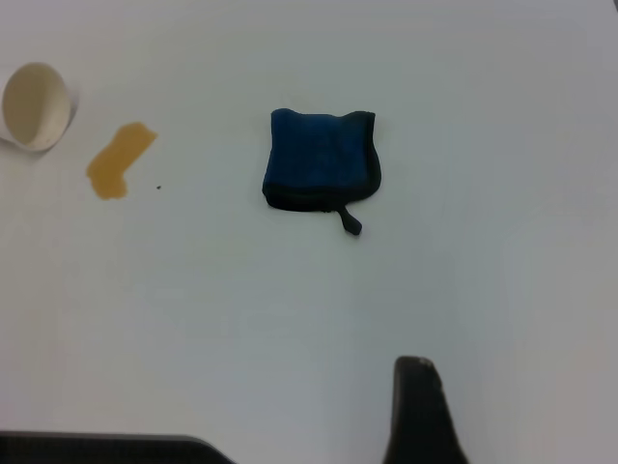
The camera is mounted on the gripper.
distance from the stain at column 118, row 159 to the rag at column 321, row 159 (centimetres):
21.3
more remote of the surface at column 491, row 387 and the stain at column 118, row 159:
stain at column 118, row 159
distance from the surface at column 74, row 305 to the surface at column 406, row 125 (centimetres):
37.5
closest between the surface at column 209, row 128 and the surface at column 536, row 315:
surface at column 536, row 315
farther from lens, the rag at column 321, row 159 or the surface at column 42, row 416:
rag at column 321, row 159
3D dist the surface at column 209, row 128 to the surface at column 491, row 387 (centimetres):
38.4
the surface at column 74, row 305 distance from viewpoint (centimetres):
52.6
